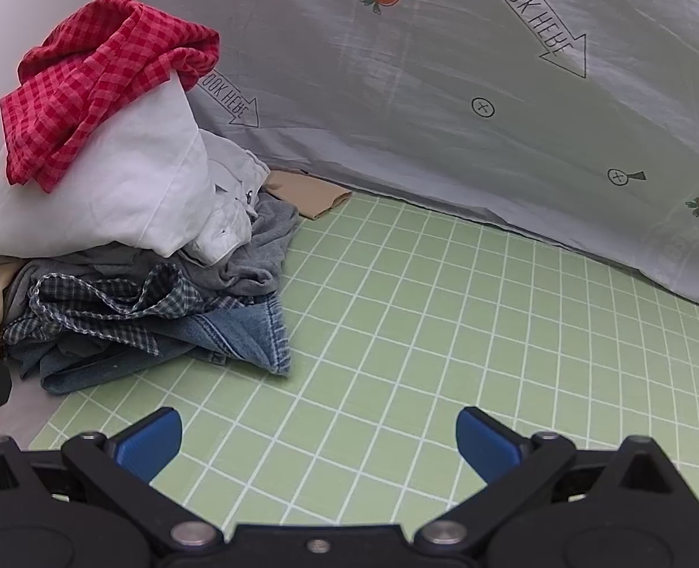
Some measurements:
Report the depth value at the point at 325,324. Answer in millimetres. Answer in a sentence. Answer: The estimated depth of the point at 325,324 from the camera is 416 millimetres.
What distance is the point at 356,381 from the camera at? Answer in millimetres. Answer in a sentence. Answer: The point at 356,381 appears at a camera distance of 368 millimetres.
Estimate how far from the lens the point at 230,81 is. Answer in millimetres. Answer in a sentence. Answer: By my estimate, the point at 230,81 is 589 millimetres from the camera.
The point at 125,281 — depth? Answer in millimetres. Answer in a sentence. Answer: The range from the camera to the point at 125,281 is 329 millimetres.
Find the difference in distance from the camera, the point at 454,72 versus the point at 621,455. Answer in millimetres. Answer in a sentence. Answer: The additional distance from the camera to the point at 454,72, beyond the point at 621,455, is 376 millimetres.
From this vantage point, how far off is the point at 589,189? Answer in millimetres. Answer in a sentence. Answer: The camera sees the point at 589,189 at a depth of 464 millimetres.
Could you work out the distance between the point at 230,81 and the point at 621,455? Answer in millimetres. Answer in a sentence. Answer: Taking depth into account, the point at 230,81 and the point at 621,455 are 669 millimetres apart.
